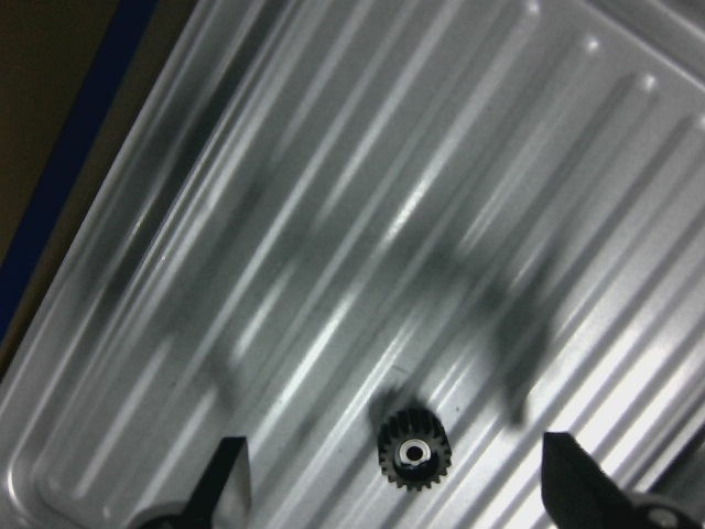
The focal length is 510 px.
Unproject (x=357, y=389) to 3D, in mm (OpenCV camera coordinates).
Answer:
(1, 38, 157)

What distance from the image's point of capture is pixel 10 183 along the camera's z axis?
15.5 cm

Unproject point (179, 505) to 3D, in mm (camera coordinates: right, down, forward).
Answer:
(-56, 76, 162)

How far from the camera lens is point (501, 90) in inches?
5.52

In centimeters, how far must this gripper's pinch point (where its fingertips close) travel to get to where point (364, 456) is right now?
0.9

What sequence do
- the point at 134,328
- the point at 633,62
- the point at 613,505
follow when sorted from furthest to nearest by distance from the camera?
the point at 134,328 > the point at 633,62 > the point at 613,505

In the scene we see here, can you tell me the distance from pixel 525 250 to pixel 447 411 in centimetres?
5.4

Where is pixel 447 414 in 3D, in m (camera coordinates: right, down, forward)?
(0.028, 0.046, 0.156)

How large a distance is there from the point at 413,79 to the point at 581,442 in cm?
11.8

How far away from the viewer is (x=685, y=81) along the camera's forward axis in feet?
0.45

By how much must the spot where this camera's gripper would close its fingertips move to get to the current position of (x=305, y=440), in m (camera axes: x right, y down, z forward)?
(-0.027, -0.003, 0.001)

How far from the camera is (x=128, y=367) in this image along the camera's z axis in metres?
0.16

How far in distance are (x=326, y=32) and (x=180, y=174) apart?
0.190ft

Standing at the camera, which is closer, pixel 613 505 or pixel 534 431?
pixel 613 505

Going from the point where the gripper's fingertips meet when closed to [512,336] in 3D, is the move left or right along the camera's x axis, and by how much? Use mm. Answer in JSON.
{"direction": "right", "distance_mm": 35}

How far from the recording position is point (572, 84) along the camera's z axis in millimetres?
139

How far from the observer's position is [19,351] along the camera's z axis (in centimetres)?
16.3

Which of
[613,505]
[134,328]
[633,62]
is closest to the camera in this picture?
[613,505]

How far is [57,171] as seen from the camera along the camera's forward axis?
0.15m

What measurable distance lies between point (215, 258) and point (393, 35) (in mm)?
81

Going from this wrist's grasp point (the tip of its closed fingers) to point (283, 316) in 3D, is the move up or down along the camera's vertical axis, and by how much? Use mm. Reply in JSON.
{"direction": "up", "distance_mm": 42}

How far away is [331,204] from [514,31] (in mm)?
68

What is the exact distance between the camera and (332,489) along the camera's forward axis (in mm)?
163

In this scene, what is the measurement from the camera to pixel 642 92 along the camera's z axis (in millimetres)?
138

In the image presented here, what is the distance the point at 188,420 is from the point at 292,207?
0.247ft

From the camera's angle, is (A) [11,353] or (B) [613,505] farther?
(A) [11,353]
